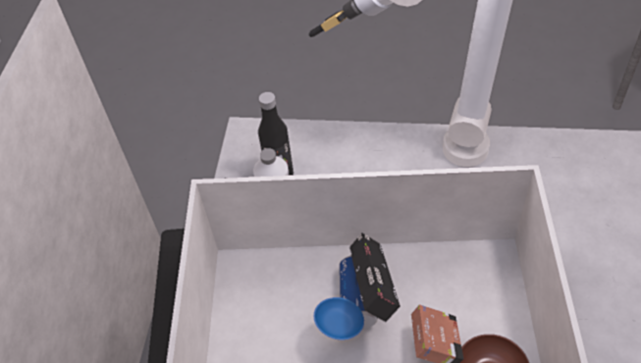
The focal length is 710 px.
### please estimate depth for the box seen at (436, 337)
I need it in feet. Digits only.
3.9

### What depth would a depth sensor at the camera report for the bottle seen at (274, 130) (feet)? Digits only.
4.6

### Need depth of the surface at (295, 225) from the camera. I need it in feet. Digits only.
4.4

